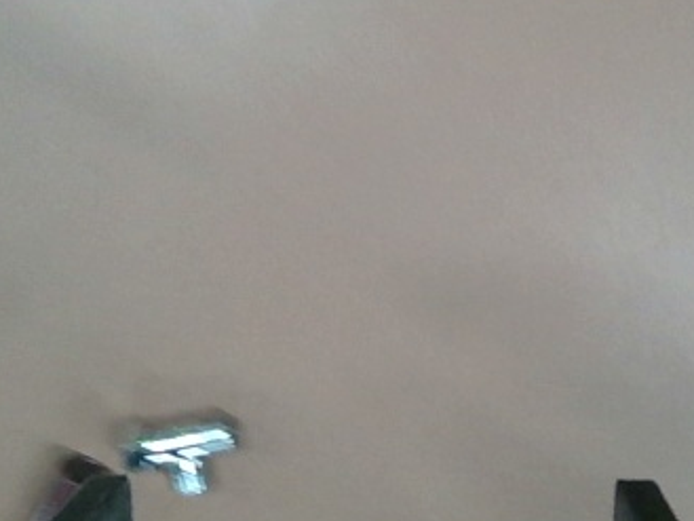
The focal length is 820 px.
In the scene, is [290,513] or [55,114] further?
[290,513]

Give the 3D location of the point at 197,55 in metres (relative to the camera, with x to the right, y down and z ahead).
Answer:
(-0.079, -0.109, 0.439)

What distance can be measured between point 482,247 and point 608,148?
0.290ft

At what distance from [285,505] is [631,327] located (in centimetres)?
22.2

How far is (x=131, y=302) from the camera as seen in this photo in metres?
0.46

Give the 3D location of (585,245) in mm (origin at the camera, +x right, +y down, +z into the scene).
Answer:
(133, -8, 446)

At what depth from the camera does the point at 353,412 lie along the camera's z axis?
0.47 metres

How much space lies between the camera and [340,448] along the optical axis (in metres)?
0.47

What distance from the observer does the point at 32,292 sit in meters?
0.47

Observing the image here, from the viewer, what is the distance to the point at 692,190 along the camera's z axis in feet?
1.44

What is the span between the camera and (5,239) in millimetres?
462

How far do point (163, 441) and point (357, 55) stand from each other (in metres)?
0.23

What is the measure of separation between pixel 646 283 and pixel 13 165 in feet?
1.16

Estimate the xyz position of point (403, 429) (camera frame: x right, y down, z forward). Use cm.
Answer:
(3.3, 9.6, 47.0)

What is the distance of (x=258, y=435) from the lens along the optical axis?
47.4 cm

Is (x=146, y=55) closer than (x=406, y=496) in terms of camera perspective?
Yes

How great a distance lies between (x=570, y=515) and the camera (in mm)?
474

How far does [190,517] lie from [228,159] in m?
0.21

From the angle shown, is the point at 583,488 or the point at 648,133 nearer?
the point at 648,133

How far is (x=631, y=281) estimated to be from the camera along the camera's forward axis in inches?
17.65

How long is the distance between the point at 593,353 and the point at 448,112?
0.522 ft
